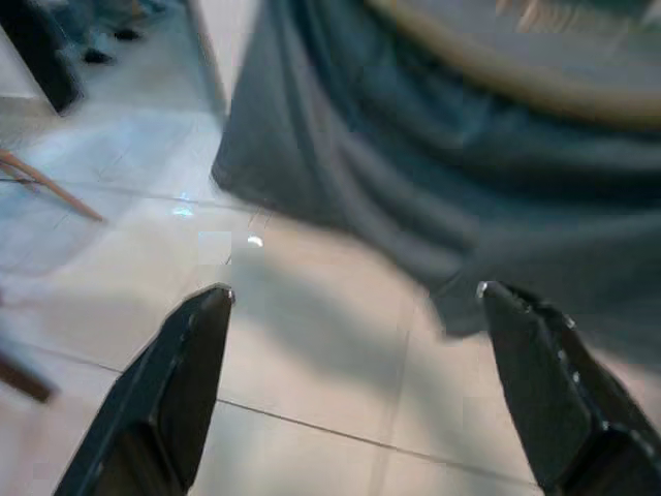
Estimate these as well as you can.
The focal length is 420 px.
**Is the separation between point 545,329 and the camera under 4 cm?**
No.

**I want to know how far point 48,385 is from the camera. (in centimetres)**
90 cm.

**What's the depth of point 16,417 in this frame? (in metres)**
0.89 m.

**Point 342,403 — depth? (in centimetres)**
89 cm.

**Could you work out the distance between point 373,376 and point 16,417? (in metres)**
0.77 m.

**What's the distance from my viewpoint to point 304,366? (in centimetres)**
94 cm.

